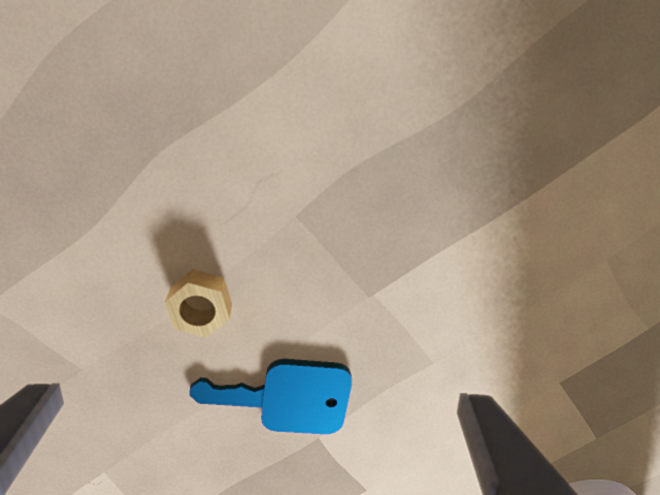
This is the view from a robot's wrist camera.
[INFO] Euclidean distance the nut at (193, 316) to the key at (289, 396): 4.2 cm.
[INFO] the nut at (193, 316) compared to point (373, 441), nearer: The nut at (193, 316).
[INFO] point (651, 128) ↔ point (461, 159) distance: 5.2 cm.
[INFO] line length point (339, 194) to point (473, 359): 7.4 cm.
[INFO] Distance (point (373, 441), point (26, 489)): 12.2 cm.
